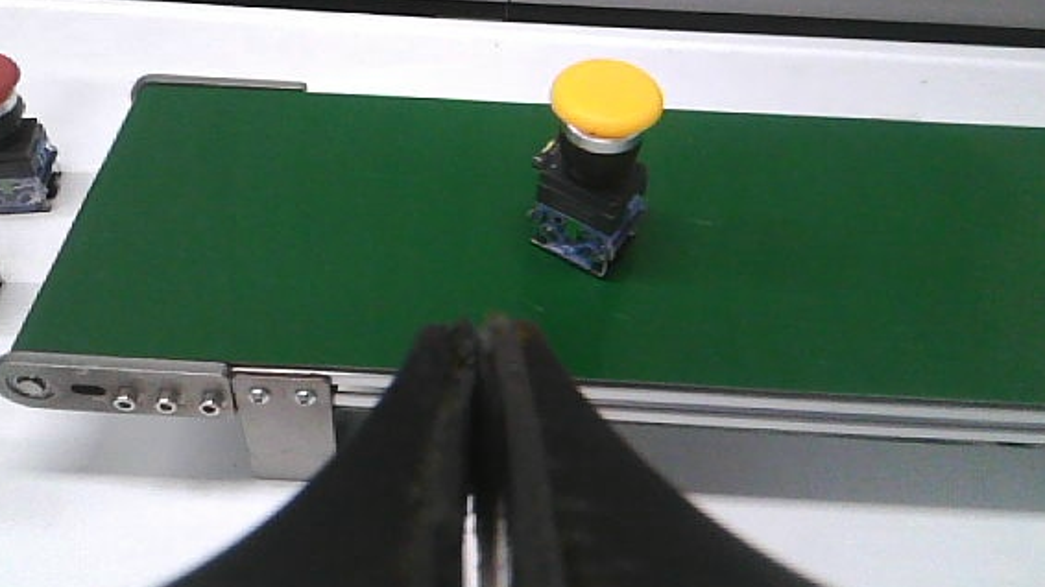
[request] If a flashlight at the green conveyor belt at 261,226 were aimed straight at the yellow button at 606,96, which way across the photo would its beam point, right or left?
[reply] right
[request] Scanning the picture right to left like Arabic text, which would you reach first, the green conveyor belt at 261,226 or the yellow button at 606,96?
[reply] the yellow button
